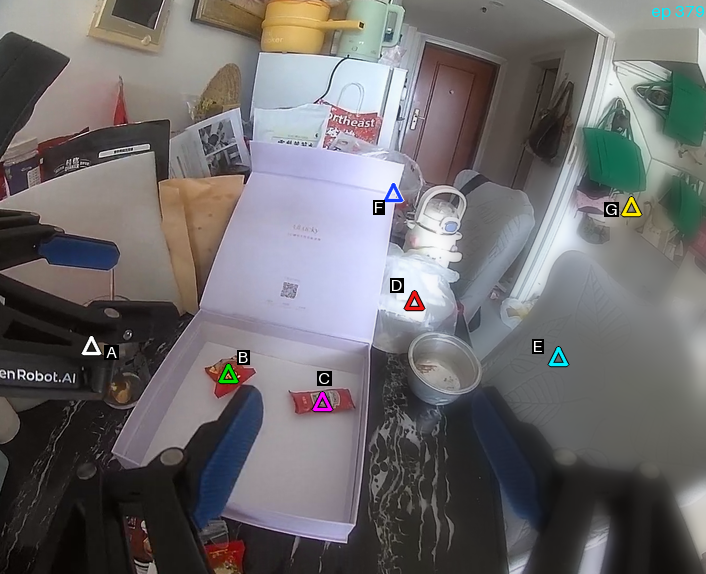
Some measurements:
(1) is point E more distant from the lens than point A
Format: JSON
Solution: {"value": true}
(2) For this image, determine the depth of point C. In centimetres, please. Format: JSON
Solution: {"value_cm": 36.4}
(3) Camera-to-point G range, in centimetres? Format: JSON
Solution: {"value_cm": 153.4}
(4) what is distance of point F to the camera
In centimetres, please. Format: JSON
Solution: {"value_cm": 46.7}
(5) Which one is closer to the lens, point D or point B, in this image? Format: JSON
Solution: {"value": "point B"}
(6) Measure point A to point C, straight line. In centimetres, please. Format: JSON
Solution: {"value_cm": 31.0}
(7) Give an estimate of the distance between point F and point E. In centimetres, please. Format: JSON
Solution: {"value_cm": 36.0}
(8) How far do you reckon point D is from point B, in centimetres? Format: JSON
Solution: {"value_cm": 24.5}
